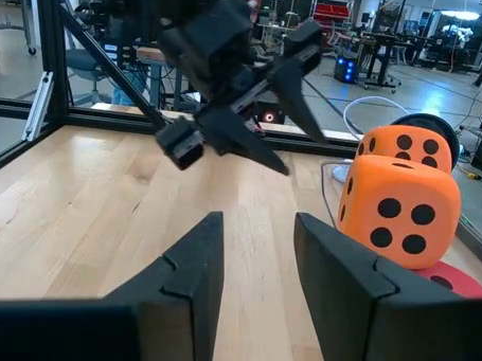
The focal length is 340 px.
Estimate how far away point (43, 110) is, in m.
0.666
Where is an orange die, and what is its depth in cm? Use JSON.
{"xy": [400, 142], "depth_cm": 34.8}
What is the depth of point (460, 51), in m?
4.922
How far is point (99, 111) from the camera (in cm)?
76.1
